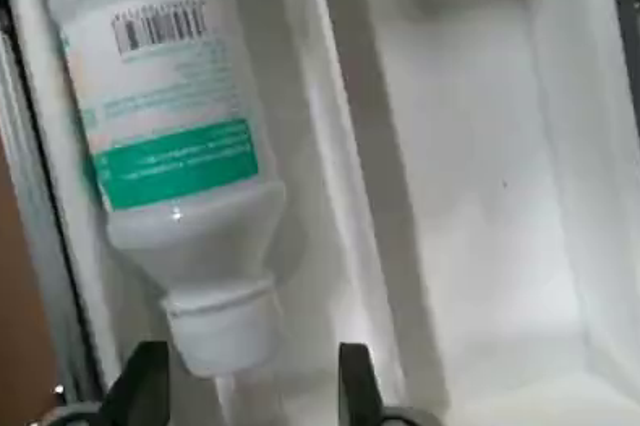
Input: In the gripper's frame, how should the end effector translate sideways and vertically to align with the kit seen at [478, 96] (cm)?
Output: 6.4 cm right / 6.8 cm up
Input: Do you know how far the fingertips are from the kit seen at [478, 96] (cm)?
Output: 10.1 cm
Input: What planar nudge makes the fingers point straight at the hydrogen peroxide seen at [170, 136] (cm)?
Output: 1.7 cm left / 5.9 cm up
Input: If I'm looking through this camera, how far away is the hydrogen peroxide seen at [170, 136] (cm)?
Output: 14.1 cm
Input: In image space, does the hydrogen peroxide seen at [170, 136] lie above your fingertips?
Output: yes
